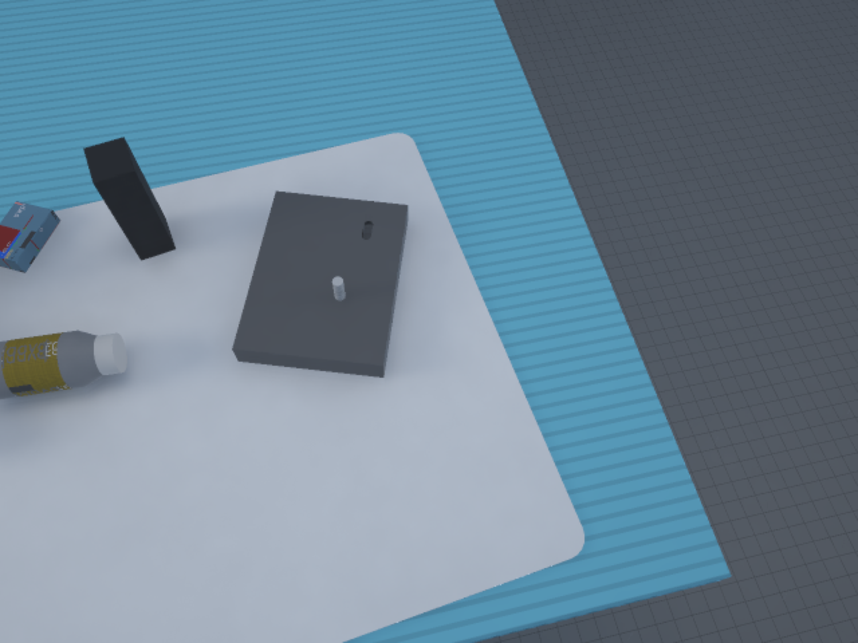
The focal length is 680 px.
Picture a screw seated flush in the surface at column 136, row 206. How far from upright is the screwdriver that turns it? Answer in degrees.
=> 90
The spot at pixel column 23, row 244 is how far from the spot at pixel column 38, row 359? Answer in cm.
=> 13
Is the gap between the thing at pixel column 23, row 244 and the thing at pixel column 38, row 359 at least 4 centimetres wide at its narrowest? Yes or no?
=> yes
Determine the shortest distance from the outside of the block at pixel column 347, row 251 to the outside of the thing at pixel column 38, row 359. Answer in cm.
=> 8
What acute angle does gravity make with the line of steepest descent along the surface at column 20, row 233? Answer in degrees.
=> 90
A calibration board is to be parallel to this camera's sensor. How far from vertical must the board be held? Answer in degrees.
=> 62
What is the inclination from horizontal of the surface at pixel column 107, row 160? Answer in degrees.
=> 0
